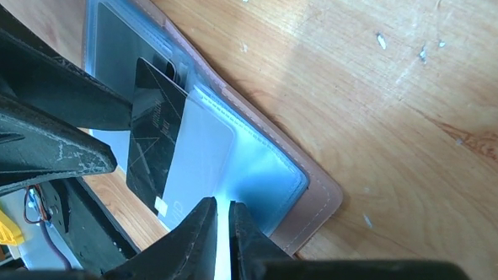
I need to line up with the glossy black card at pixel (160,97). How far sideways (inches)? 1.1 in to the left
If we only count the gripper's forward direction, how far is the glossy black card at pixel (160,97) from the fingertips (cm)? 4.0 cm
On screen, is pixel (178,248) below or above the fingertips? below
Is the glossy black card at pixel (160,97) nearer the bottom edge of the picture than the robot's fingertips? no
